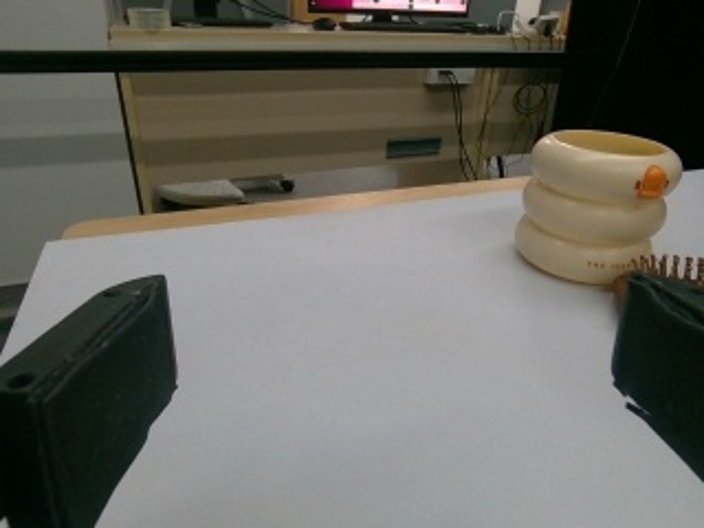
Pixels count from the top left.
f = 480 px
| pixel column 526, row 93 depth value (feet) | 5.6 |
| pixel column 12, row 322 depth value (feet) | 4.3 |
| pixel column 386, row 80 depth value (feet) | 4.9 |
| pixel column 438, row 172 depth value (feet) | 5.8 |
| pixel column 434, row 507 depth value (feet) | 0.6 |
